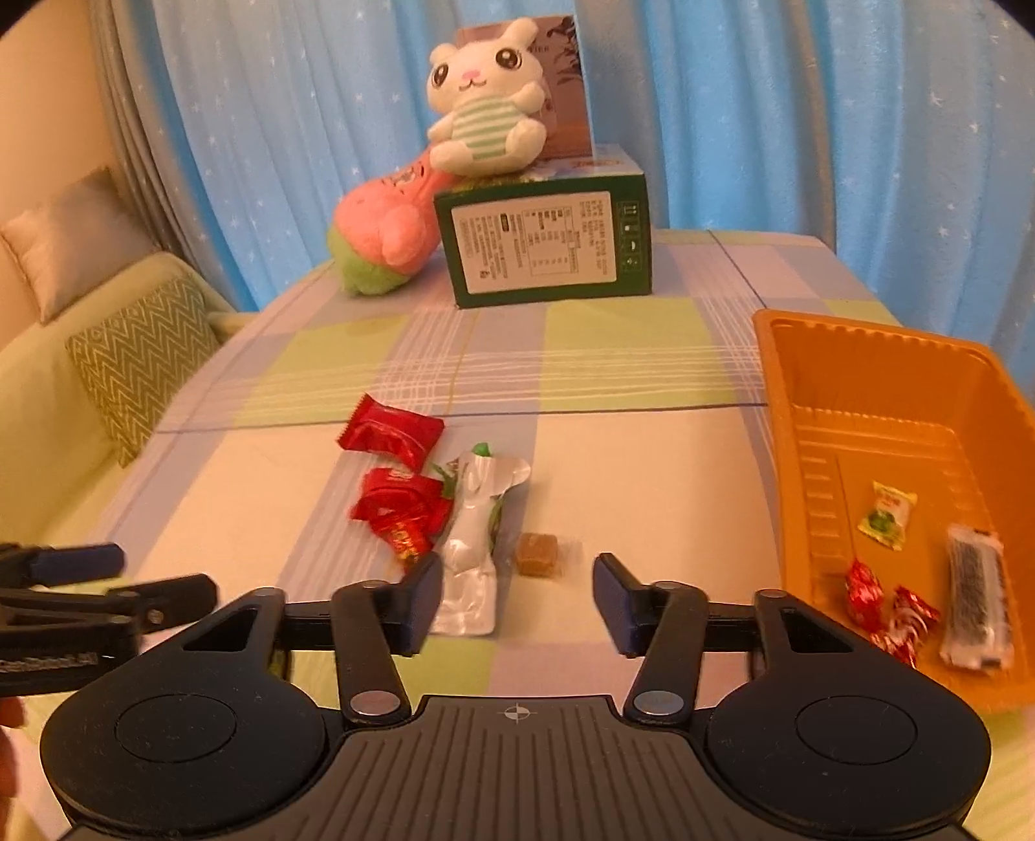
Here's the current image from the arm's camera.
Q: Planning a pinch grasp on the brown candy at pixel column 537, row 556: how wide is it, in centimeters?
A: I'd say 2.3 centimeters.
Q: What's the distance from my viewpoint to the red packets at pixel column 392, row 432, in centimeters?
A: It's 31.7 centimeters away.
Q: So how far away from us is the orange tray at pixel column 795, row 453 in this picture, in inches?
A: Around 7.9 inches.
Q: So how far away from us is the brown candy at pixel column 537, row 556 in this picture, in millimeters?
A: The camera is 250 millimeters from the brown candy at pixel column 537, row 556.
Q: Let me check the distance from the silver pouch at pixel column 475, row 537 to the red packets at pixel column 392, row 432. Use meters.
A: It's about 0.106 meters.
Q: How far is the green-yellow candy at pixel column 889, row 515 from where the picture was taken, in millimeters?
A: Looks like 216 millimeters.
